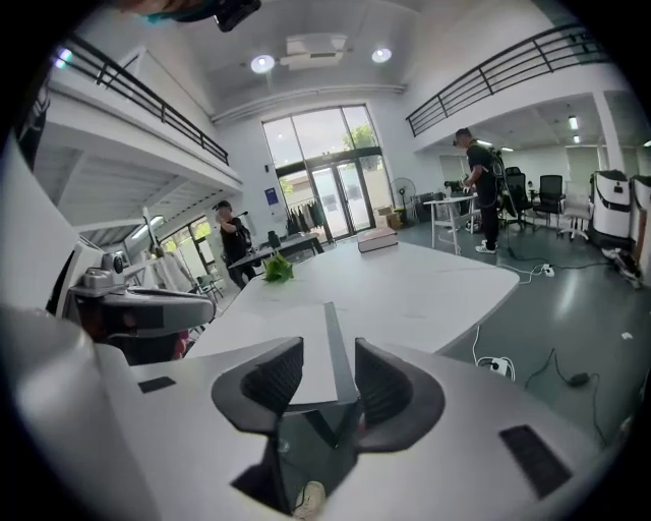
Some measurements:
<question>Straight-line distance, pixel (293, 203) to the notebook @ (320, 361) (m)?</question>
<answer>4.65</answer>
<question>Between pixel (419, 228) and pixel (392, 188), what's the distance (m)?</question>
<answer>1.80</answer>
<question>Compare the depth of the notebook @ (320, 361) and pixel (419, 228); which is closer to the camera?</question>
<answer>notebook @ (320, 361)</answer>
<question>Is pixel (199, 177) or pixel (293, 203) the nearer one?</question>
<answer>pixel (199, 177)</answer>
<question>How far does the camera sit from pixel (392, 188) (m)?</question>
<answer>4.63</answer>
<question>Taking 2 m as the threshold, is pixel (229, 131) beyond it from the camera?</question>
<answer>yes</answer>
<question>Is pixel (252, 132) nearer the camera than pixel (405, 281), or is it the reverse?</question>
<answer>pixel (405, 281)</answer>
